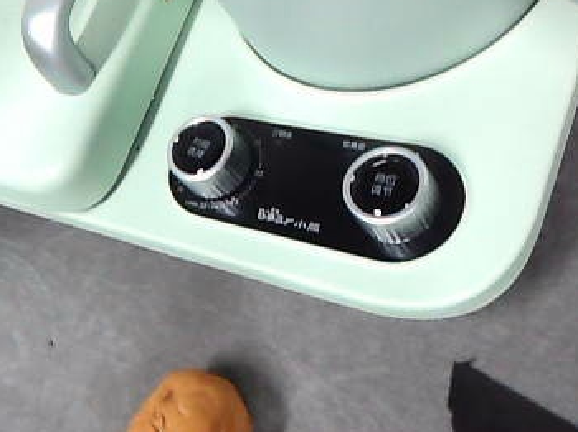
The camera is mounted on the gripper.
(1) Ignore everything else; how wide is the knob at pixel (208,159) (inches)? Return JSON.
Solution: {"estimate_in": 1.5}
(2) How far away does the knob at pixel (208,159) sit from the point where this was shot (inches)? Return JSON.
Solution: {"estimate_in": 12.7}
